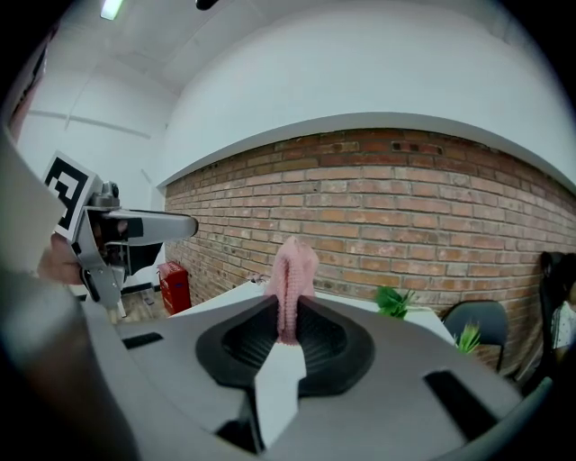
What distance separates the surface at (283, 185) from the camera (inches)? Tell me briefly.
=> Roughly 24.6 in.
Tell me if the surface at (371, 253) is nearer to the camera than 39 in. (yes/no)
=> Yes
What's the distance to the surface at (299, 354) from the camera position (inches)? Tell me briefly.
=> Around 9.8 in.
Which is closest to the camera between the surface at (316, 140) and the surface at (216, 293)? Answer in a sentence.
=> That's the surface at (316, 140).
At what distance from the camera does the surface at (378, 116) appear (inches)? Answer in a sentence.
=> That's 13.1 in.
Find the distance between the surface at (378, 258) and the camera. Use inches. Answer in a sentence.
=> It's about 17.7 in away.
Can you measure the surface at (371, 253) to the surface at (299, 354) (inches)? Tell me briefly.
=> Somewhere around 16.1 in.
